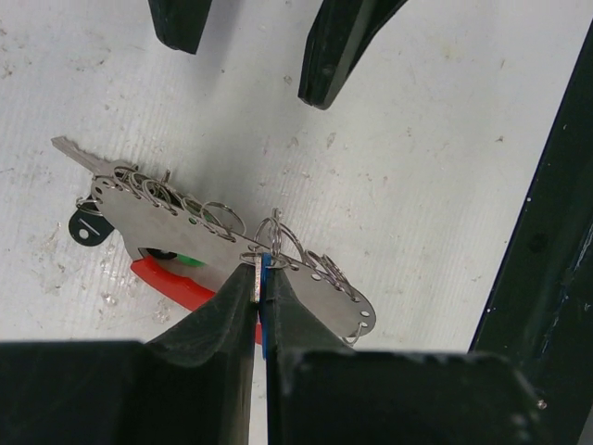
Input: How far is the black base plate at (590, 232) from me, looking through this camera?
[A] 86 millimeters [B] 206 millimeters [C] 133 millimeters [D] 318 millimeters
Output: D
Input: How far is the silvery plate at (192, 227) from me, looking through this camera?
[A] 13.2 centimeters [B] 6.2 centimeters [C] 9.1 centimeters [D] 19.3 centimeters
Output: D
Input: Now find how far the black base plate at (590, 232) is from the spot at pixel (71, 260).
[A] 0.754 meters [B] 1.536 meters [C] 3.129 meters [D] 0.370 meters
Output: D
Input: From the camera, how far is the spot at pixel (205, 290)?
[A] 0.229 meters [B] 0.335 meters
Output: A
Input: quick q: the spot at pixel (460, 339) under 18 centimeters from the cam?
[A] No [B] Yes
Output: A
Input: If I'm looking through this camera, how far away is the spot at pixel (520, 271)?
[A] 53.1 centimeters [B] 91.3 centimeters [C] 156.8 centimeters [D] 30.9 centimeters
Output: D
